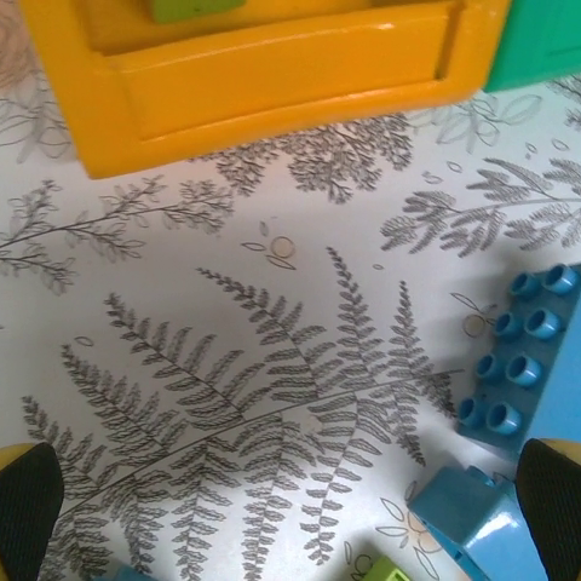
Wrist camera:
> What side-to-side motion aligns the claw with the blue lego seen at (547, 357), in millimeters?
78 millimeters right or so.
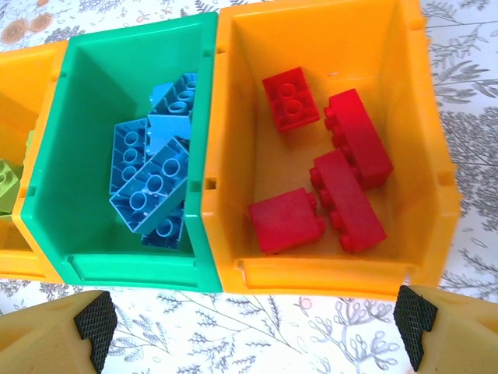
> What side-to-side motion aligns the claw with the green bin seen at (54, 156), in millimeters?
132 millimeters left or so.
